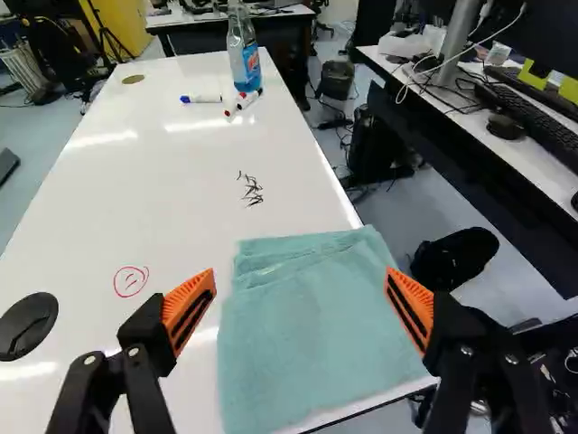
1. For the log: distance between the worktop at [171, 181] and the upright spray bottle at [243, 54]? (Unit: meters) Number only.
0.432
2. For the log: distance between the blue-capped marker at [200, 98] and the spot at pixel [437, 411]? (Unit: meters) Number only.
0.788
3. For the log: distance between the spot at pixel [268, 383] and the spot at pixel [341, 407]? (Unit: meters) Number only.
0.079
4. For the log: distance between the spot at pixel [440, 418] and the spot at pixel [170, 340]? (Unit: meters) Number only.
0.131
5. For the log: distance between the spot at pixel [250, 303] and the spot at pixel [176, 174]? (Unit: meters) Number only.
0.329
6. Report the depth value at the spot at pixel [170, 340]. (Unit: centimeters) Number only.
11.9
